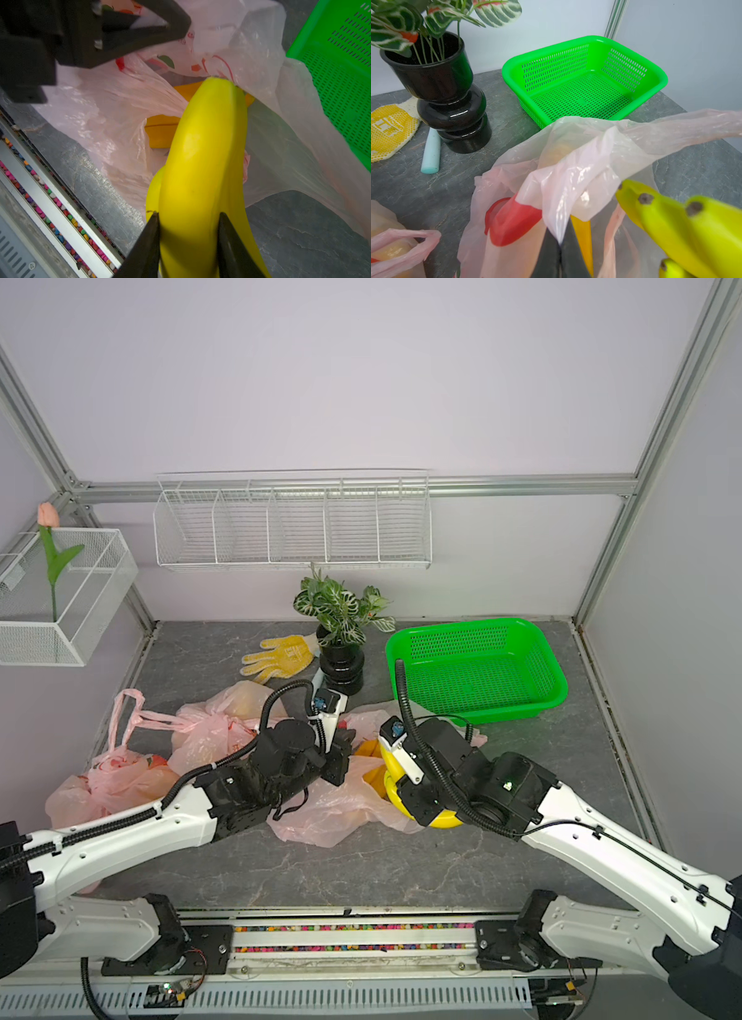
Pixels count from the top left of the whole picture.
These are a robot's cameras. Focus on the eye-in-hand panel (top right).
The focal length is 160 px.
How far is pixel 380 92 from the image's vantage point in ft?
1.277

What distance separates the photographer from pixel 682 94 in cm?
53.9

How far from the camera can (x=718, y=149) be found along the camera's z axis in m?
0.419

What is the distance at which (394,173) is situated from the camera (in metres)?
0.281

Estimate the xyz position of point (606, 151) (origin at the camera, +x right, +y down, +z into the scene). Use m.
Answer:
(0.028, 0.006, 0.086)

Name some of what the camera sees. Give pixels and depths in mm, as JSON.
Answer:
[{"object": "plastic bag", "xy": [584, 149], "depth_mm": 85}]

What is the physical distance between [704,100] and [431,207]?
74.5 cm

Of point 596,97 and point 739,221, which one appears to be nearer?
point 739,221

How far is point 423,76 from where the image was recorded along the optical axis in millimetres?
184

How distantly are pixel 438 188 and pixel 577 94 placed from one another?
39.1 centimetres

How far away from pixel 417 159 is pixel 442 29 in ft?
0.852

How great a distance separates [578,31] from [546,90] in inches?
12.32

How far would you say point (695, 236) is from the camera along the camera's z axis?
7.3 cm

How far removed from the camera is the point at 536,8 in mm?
467

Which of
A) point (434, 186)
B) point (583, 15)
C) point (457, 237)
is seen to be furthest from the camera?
point (583, 15)

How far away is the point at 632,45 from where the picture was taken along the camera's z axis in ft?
2.061

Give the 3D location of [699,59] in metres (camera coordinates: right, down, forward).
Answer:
(0.433, -0.226, 0.474)

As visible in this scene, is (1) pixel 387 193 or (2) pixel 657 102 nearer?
(1) pixel 387 193
